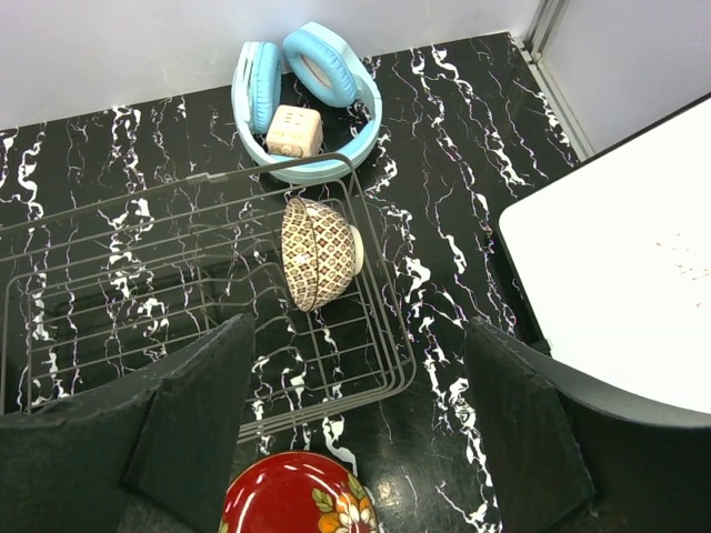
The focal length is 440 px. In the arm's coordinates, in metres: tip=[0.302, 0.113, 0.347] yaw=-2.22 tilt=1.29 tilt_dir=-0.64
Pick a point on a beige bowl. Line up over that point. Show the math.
Beige bowl: at (322, 249)
Spot straight below the gripper: (375, 421)
Error right in the picture ≈ -0.041 m
Error up in the picture ≈ 0.135 m
Picture right, in the arm's axes = (cos(yaw), sin(yaw)) = (cos(-2.22), sin(-2.22)) = (-0.605, -0.797)
Picture up, in the arm's axes = (-sin(yaw), cos(yaw)) = (0.797, -0.605)
Move = error right * picture right + error up * picture up = -0.041 * (-0.605, -0.797) + 0.135 * (0.797, -0.605) = (0.132, -0.049) m
Goal = tip + move = (0.302, 0.113) + (0.132, -0.049) = (0.434, 0.064) m
Distance to move = sqrt(0.132^2 + (-0.049)^2) = 0.141 m
Already lined up (within 0.02 m)? 0.141 >= 0.02, so no
